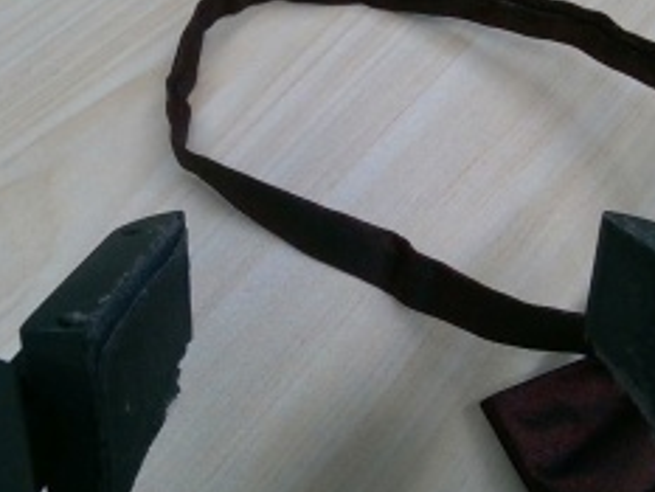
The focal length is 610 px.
**Question:** How far is the bow at 588,468 from me, looking through this camera? Give it in cm.
**Answer:** 12.8 cm

**Question:** I need the actual distance from the surface at 85,479 to the bow at 588,468, not the on-screen one. Give it in cm.
**Answer:** 10.1 cm

**Question:** How far off is the surface at 282,248 from whoever took this picture? Give it in cm.
**Answer:** 15.7 cm

**Question:** How much depth separates the surface at 85,479 from the surface at 541,395? Give it in cm.
**Answer:** 6.4 cm

**Question:** Work out how far the surface at 521,35 is from the camera's viewpoint. Give it in cm.
**Answer:** 18.5 cm

**Question:** Is the surface at 597,479 out past 6 cm from the camera?
**Answer:** Yes

**Question:** For the log: distance between the surface at 535,139 and the surface at 597,479? Give it in cm.
**Answer:** 8.9 cm

